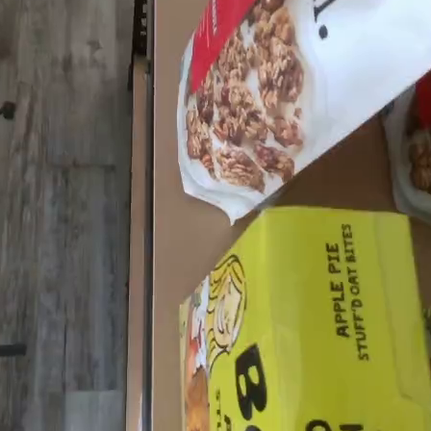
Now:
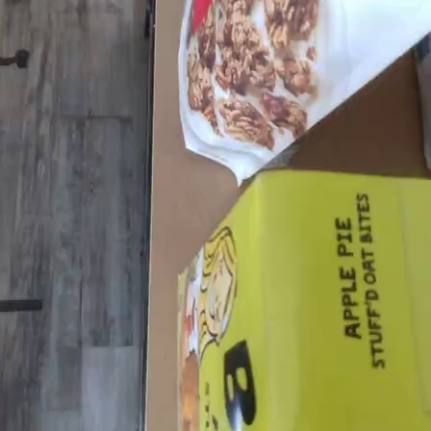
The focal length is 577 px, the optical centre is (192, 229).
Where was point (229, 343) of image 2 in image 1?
[240, 349]
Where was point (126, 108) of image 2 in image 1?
[110, 156]
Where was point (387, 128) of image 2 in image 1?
[359, 174]
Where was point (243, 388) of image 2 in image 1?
[255, 382]
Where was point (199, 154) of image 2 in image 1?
[196, 197]
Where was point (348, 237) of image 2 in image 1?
[336, 258]
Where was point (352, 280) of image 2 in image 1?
[341, 291]
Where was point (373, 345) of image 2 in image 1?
[359, 342]
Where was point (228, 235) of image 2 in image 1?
[235, 261]
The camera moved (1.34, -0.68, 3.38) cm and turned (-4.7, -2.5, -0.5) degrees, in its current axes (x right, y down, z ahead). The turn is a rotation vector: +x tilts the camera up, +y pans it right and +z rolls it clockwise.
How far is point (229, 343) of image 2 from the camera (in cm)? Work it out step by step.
Match in image 1: (240, 349)
Lens distortion: small
Without the rotation = (240, 349) rotated by (4.7, 2.5, 0.5) degrees = (264, 301)
Disparity in y = 301 - 343 = -42 px
Pixels from centre = 301 - 229 = 72 px
Depth = (focal length * move down - pixels from centre * move ahead) / disparity = (577 * (-0.68) - 72 * 3.38) / (-42) = (-392.36 - 243.36) / (-42) = -635.72 / (-42) = 15.1 cm
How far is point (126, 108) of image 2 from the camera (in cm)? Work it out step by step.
Match in image 1: (110, 156)
Lens distortion: small
Without the rotation = (110, 156) rotated by (4.7, 2.5, 0.5) degrees = (135, 107)
Disparity in x = 135 - 126 = 9 px, too small to triangulate
Depth by eye ≈ 109.2 cm
